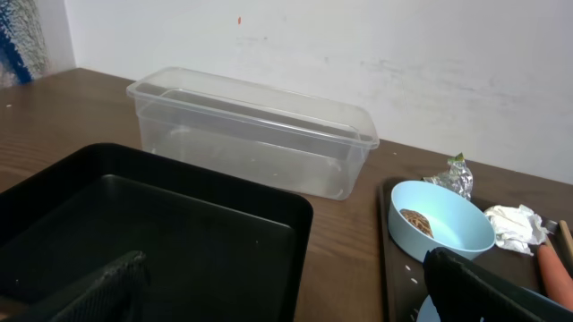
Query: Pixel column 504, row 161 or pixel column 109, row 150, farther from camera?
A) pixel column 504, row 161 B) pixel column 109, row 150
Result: A
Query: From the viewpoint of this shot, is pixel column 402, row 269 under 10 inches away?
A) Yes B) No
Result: B
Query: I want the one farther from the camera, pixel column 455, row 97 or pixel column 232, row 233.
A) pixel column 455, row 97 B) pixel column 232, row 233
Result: A
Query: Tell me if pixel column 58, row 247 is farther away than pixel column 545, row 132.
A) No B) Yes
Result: A
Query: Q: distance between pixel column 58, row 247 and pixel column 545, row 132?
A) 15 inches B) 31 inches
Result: B
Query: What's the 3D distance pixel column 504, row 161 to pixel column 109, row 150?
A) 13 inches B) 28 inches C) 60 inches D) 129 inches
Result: B
